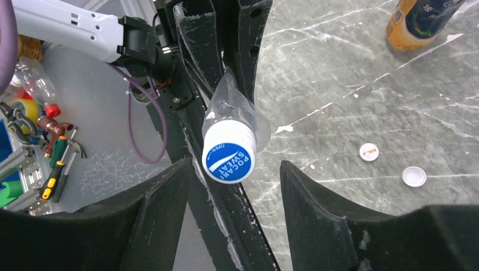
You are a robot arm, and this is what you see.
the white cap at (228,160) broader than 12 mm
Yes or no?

yes

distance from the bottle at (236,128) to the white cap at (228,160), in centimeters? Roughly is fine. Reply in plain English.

Taking depth into account, the bottle at (236,128) and the white cap at (228,160) are 2 cm apart.

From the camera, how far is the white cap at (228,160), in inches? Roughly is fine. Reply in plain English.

The white cap at (228,160) appears at a camera distance of 5 in.

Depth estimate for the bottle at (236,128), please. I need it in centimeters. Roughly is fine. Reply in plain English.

The camera sees the bottle at (236,128) at a depth of 14 cm.

